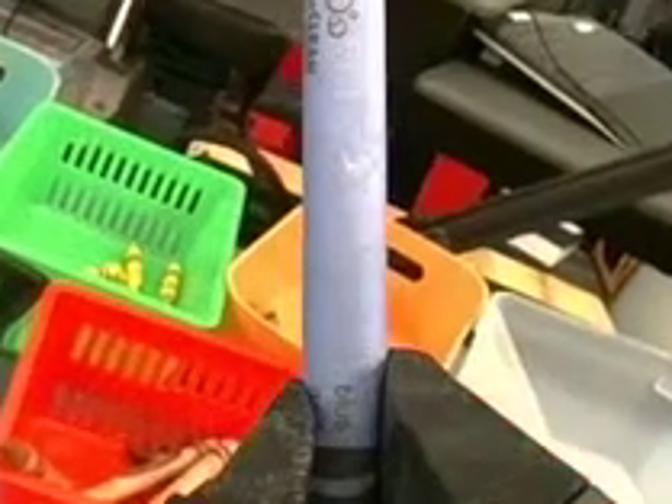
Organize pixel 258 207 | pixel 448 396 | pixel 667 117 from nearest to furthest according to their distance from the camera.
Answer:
pixel 448 396
pixel 258 207
pixel 667 117

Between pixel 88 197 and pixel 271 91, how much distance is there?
0.209 m

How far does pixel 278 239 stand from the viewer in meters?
0.498

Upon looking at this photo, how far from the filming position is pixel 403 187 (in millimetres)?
959

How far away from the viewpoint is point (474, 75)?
972 mm

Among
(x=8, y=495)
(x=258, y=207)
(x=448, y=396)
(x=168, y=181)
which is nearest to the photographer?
(x=448, y=396)

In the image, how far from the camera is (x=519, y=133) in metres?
0.909

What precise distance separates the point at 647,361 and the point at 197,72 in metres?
0.285

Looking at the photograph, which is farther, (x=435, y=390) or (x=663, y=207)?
(x=663, y=207)

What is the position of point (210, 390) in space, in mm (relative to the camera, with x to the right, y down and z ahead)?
(-49, 53, 402)

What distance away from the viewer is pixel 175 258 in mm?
536

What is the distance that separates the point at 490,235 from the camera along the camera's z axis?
59.9 centimetres

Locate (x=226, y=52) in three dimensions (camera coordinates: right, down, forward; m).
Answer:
(-0.061, -0.110, 0.567)

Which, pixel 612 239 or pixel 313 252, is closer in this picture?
pixel 313 252

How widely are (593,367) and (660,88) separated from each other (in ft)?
2.204

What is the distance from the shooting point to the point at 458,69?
971mm

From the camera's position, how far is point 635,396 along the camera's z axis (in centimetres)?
57.0

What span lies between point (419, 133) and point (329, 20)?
84.1cm

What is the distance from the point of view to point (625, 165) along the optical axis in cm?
58.9

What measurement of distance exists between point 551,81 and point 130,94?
511mm

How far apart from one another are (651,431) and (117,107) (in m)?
0.365

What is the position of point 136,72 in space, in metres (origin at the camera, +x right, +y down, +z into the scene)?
(-0.113, -0.102, 0.577)

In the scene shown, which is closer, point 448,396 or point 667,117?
point 448,396
